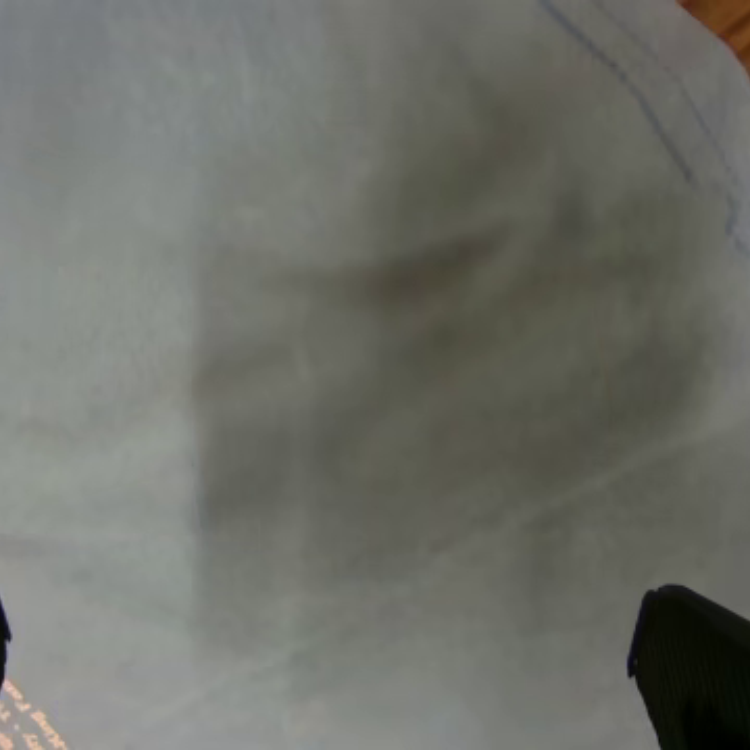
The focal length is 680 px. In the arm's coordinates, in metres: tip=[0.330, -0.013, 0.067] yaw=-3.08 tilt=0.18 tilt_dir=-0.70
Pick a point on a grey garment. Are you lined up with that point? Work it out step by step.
Grey garment: pixel (298, 326)
Where the gripper would land: (359, 422)
Error right in the picture ≈ -0.016 m
Error up in the picture ≈ 0.024 m
Picture right, in the arm's axes = (cos(yaw), sin(yaw)) = (cos(-3.08), sin(-3.08)) = (-0.998, -0.062)
Picture up, in the arm's axes = (-sin(yaw), cos(yaw)) = (0.062, -0.998)
Move = error right × picture right + error up × picture up = -0.016 × (-0.998, -0.062) + 0.024 × (0.062, -0.998) = (0.017, -0.023) m
New position = tip + move = (0.330, -0.013) + (0.017, -0.023) = (0.347, -0.036) m
Length of the move = √(0.017² + (-0.023)²) = 0.029 m
Lined up (within 0.02 m)? 0.029 ≥ 0.02, so no
